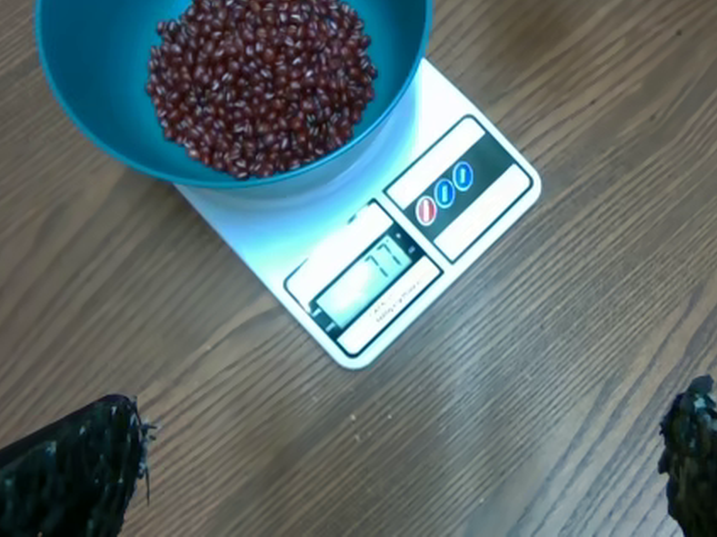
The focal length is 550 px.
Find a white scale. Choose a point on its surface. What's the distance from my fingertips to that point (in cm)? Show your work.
Where the fingertips would meet: pixel (404, 428), depth ≈ 9.5 cm
White scale: pixel (358, 239), depth ≈ 29.7 cm
Ahead = object depth - fingertip depth = 29.7 - 9.5 = 20.2 cm
Right of the fingertips ≈ -2.7 cm
Down from the fingertips ≈ -3.1 cm
Total distance = sqrt(ahead^2 + right^2 + down^2) = sqrt(20.2^2 + (-2.7)^2 + (-3.1)^2) = 20.6 cm
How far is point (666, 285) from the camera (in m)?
0.317
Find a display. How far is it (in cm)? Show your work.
Position in the image: (383, 263)
Edge pixels: (328, 314), (400, 247)
Apparent size = sqrt((400 - 328)^2 + (314 - 247)^2) = 98 px
True size ≈ 5.2 cm
Distance from the camera = focal length * true size / apparent size = 550 * 5.2 / 98 = 29.2 cm
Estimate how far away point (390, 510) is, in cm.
28.7
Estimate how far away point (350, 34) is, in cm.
29.2
